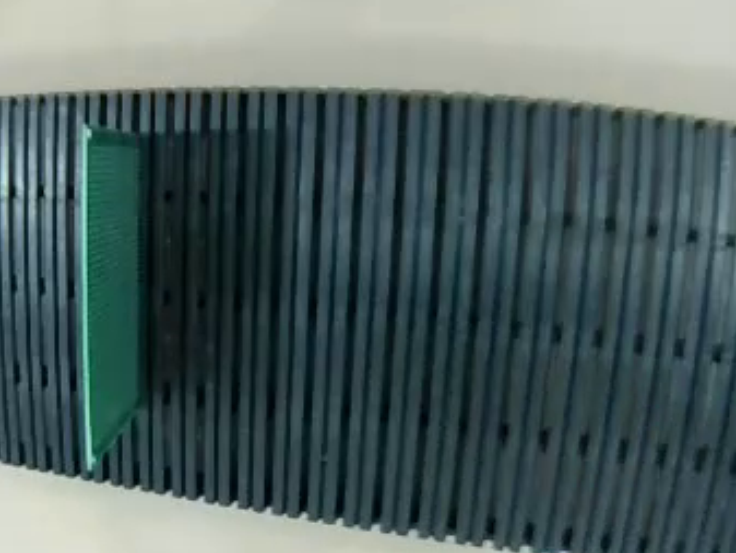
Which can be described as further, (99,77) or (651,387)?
(99,77)

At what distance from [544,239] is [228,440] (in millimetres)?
154

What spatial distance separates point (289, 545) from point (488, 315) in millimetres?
138

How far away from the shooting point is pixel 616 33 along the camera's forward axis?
299 millimetres

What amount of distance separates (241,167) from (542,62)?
128 millimetres

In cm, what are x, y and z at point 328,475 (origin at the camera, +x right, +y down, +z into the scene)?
(-1.5, 8.2, 31.8)

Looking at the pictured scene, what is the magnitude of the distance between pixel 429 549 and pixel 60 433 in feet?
0.579

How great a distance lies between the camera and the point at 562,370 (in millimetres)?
295

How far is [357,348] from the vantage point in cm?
31.0

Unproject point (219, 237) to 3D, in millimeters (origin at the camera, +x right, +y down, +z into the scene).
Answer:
(-60, -16, 316)

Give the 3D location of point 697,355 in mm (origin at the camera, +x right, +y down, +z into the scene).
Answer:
(126, 27, 284)

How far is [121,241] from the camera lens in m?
0.294

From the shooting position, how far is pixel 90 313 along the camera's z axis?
0.261m

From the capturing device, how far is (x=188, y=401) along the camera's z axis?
12.89 inches

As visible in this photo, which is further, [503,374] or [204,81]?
[204,81]

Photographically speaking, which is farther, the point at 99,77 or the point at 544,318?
the point at 99,77

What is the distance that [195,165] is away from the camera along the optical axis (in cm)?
31.4

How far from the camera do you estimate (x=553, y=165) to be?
11.33 inches

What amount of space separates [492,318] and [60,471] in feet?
0.695

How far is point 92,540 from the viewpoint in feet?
1.196

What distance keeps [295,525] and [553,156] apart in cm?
19.0
